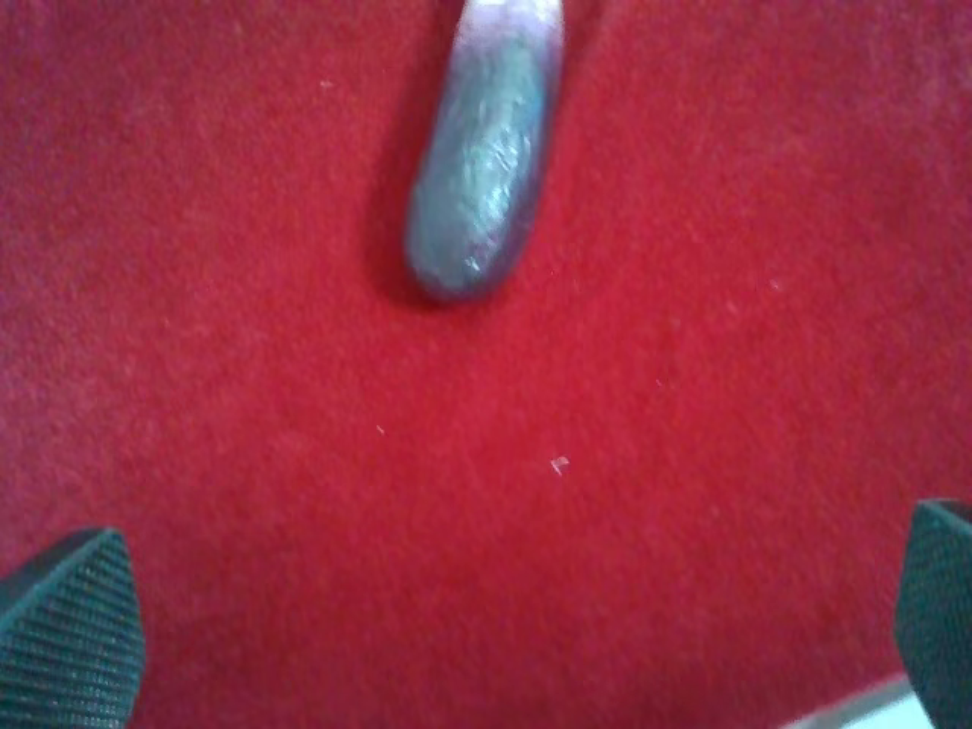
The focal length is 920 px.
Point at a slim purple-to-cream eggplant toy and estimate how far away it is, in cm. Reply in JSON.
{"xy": [480, 173], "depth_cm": 30.3}
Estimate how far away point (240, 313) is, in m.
0.344
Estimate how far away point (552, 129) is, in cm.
34.4
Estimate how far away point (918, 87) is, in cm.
33.8
